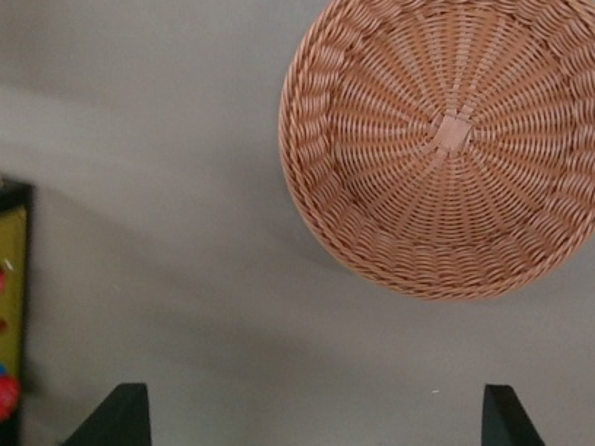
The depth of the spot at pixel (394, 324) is 57.0 centimeters.
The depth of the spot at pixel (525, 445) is 11.2 centimeters.
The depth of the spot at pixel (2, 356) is 61.0 centimeters.
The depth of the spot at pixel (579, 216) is 46.5 centimeters.
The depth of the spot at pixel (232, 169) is 55.6 centimeters.
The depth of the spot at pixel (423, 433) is 59.8 centimeters.
